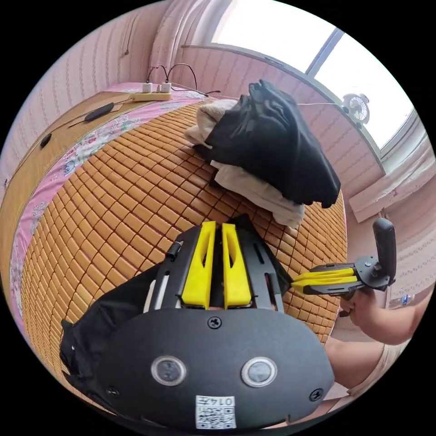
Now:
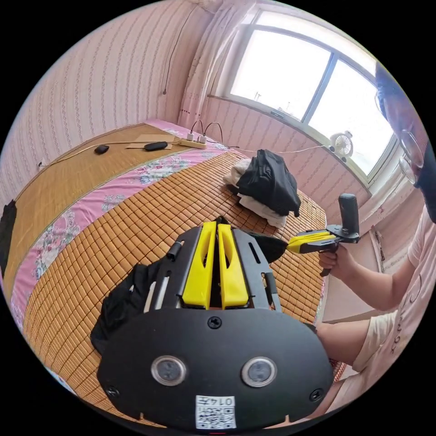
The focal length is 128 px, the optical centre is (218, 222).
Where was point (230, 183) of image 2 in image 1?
[196, 141]
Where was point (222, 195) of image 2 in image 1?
[184, 166]
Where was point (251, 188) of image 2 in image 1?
[238, 146]
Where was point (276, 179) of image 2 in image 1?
[299, 127]
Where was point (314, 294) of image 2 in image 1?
[327, 323]
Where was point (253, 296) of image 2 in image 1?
on the gripper
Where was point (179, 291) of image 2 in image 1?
on the gripper
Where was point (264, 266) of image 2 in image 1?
on the gripper
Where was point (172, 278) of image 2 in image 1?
on the gripper
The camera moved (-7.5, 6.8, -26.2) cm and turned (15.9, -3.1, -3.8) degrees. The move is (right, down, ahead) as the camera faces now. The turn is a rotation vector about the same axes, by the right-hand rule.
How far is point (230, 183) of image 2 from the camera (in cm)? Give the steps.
In image 1: (196, 141)
Lens distortion: too large to triangulate
Estimated depth ≈ 55.9 cm
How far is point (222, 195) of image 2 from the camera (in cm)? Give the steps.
In image 1: (184, 166)
Lens distortion: too large to triangulate
Estimated depth ≈ 55.0 cm
